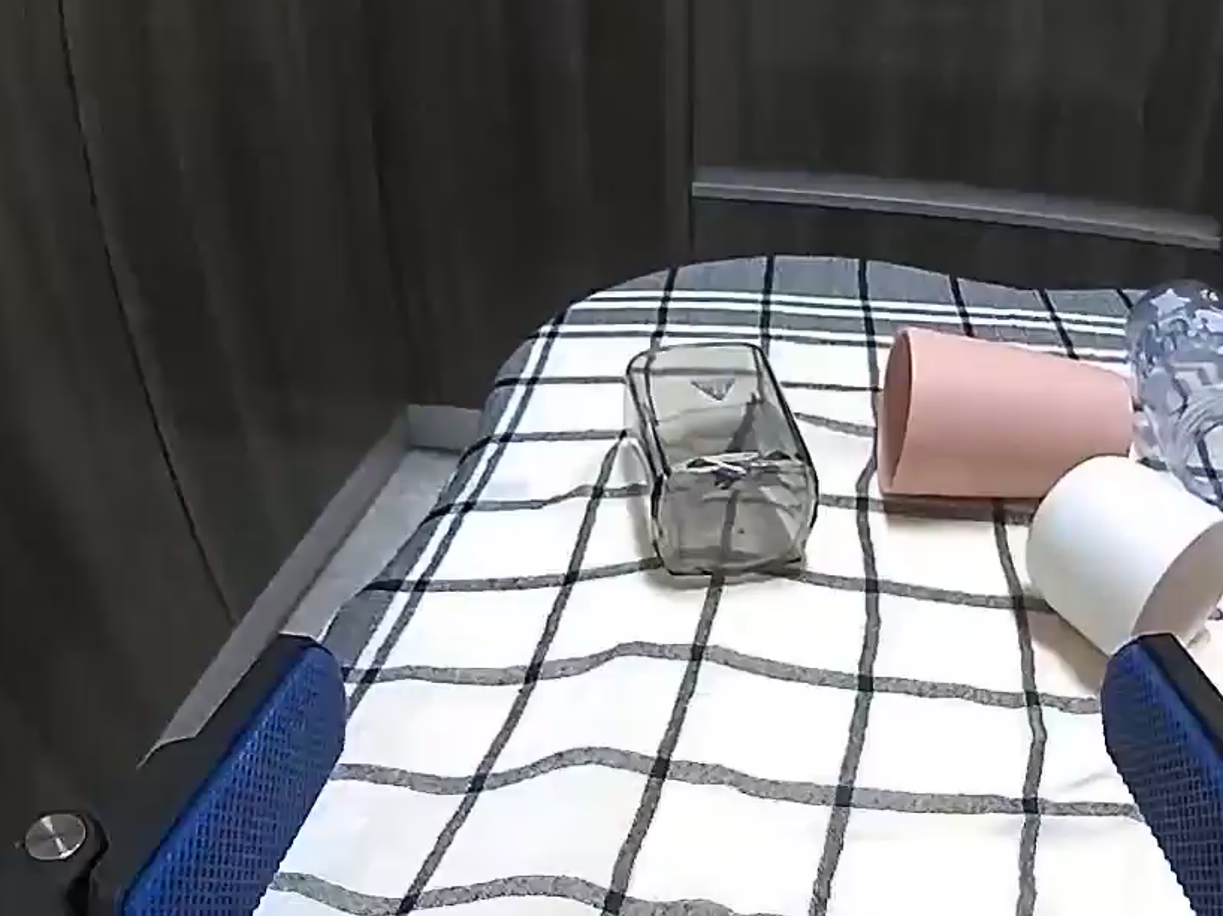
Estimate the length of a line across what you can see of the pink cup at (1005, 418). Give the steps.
Physical size ~ 6.6 cm
Endpoints: (1004, 498), (1006, 346)
Size in the image = sqrt((1006 - 1004)**2 + (498 - 346)**2) = 152 px
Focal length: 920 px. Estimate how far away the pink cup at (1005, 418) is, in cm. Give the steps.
Distance = focal length * physical size / size in the image = 920 * 6.6 / 152 = 39.9 cm
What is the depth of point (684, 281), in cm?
59.6
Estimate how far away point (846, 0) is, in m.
0.838
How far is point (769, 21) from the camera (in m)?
0.862
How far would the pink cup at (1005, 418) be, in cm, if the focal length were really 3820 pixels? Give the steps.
Distance = focal length * physical size / size in the image = 3820 * 6.6 / 152 = 165.9 cm
